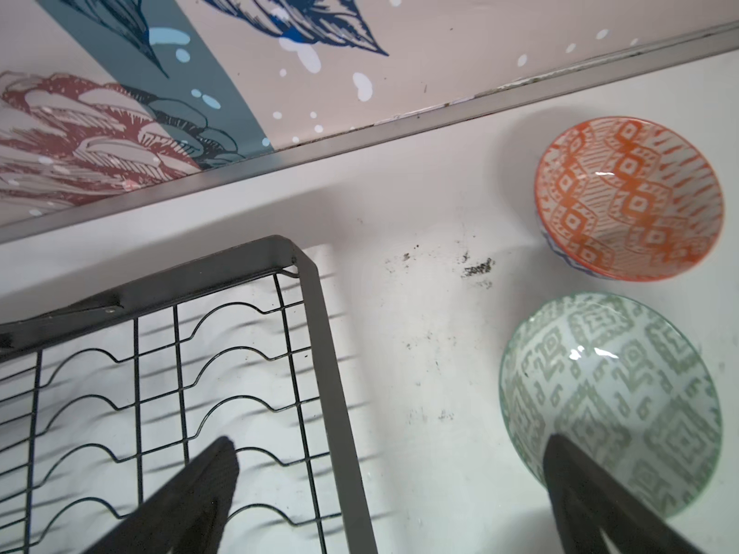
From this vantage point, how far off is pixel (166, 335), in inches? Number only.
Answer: 10.6
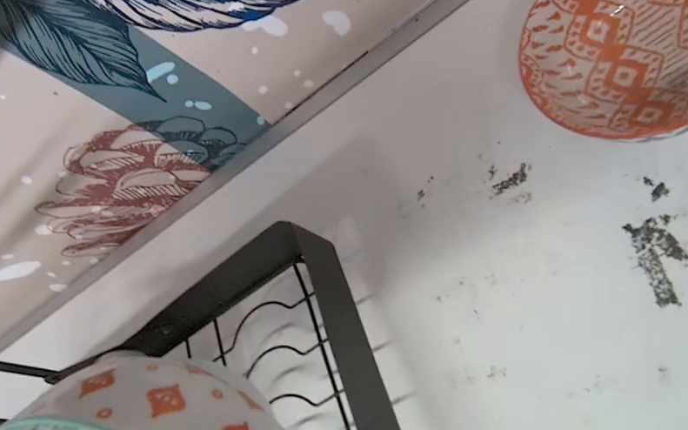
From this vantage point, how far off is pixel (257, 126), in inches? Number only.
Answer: 22.8
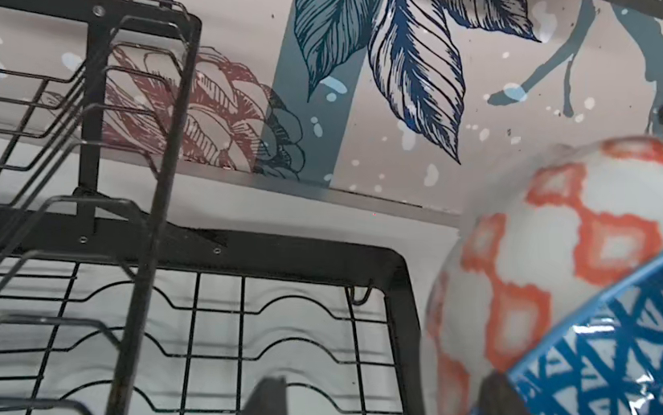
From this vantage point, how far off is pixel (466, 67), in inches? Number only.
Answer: 21.3
